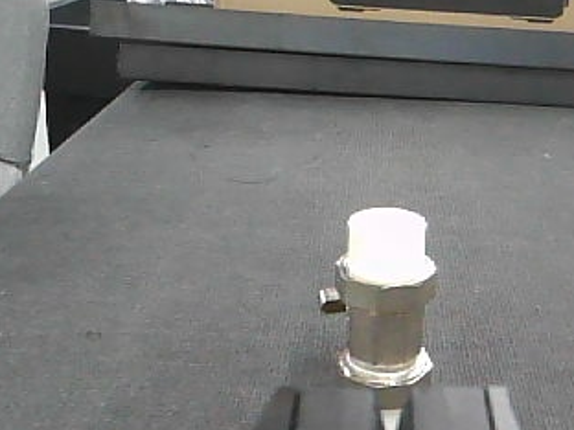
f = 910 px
pixel (389, 59) depth estimate (centimetres)	88.4
pixel (427, 414)-pixel (227, 384) closer to camera	pixel (427, 414)
pixel (383, 129) distance to camera (centimetres)	80.3
